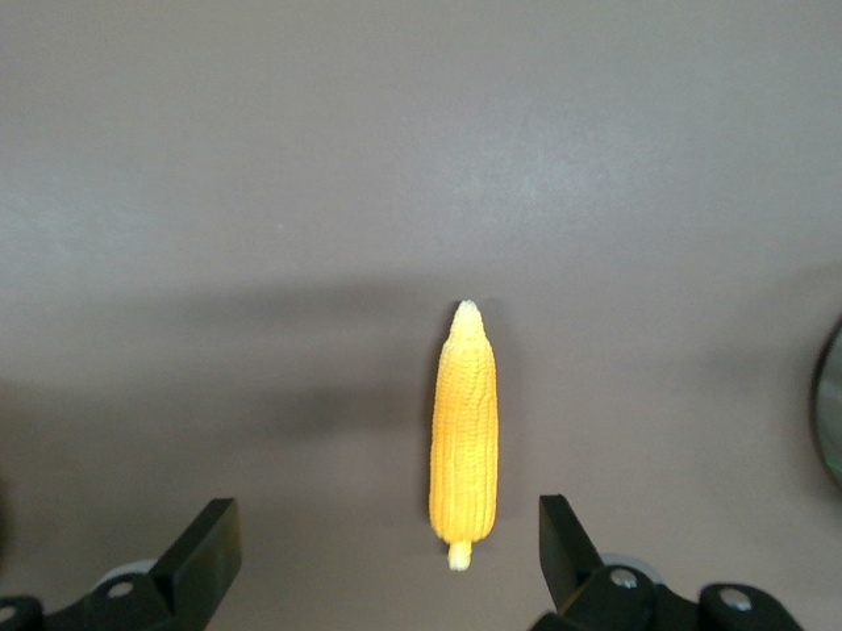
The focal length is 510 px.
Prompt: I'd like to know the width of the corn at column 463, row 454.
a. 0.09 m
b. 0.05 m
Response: b.

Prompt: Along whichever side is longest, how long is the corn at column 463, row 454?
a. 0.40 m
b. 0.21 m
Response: b.

